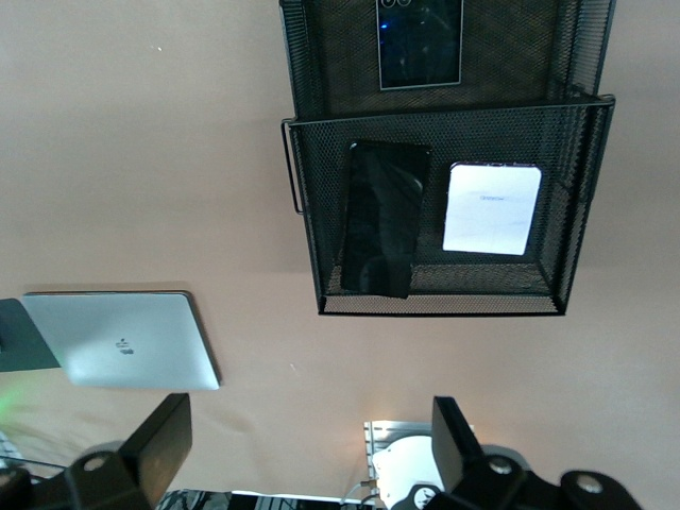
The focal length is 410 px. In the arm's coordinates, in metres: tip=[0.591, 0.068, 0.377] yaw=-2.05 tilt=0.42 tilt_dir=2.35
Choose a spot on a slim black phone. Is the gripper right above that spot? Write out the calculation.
Slim black phone: pixel (388, 172)
Spot straight below the gripper: (363, 191)
Gap right in the picture ≈ 0.022 m
Gap up in the picture ≈ 0.019 m
Picture right, in the arm's axes = (cos(yaw), sin(yaw)) = (cos(-2.05), sin(-2.05)) = (-0.461, -0.887)
Picture up, in the arm's axes = (-sin(yaw), cos(yaw)) = (0.887, -0.461)
Move = gap right × picture right + gap up × picture up = 0.022 × (-0.461, -0.887) + 0.019 × (0.887, -0.461) = (0.007, -0.028) m
Goal = tip + move = (0.591, 0.068) + (0.007, -0.028) = (0.598, 0.040) m
Distance to move = √(0.007² + (-0.028)²) = 0.029 m
Lined up (within 0.02 m)? 0.029 ≥ 0.02, so no
